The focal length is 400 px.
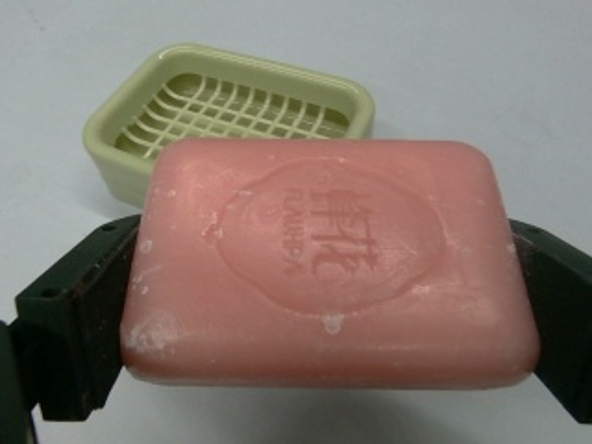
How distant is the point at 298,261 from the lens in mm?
75

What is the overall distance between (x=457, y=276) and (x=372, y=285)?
0.016m

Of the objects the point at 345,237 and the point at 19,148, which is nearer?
the point at 345,237

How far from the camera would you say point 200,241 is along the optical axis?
77mm

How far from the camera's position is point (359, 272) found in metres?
0.074

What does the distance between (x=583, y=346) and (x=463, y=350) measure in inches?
0.82

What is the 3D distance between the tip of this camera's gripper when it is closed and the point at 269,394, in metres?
0.066

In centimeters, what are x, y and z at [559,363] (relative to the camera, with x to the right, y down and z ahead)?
(4.8, 2.6, 7.5)

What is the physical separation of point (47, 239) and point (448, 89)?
0.226 metres

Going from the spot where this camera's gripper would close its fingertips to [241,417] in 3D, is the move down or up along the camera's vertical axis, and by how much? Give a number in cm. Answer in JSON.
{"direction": "down", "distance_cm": 6.1}

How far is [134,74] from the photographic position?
200mm

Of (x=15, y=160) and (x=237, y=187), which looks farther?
(x=15, y=160)

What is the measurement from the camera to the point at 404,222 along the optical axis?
0.080 m

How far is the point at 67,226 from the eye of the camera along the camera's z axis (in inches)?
7.49

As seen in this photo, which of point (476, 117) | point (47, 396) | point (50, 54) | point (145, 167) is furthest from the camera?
point (50, 54)

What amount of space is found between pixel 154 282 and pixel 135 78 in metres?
0.160

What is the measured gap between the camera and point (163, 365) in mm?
68

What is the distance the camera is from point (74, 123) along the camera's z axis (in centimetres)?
23.1

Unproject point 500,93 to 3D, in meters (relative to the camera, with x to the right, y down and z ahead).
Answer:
(0.114, -0.072, 0.227)

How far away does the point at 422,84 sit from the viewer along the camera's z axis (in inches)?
9.22

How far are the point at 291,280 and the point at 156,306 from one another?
2.5 cm

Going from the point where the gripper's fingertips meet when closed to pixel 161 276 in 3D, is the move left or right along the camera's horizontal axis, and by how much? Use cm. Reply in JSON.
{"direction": "left", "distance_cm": 2.9}

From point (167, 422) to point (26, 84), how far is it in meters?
0.236

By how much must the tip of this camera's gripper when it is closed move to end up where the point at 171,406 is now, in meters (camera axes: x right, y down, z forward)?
(-0.050, 0.059, 0.033)

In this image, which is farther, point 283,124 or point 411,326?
point 283,124

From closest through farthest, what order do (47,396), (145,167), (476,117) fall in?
(47,396) → (145,167) → (476,117)

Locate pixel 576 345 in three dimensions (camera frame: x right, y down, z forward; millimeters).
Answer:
(49, 21, 71)
